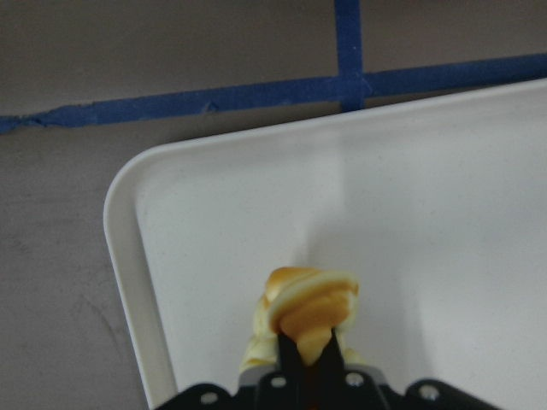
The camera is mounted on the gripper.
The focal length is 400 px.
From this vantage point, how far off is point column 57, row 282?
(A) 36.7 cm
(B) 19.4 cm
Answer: B
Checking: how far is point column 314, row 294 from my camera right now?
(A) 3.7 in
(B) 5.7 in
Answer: B
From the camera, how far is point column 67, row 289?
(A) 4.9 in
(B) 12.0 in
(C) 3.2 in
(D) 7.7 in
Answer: D
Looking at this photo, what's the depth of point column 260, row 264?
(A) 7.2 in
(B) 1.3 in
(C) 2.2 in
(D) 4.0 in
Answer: A
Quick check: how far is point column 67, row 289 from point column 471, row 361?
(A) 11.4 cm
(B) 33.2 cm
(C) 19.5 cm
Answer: C
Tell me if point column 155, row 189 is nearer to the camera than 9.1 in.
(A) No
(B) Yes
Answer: B
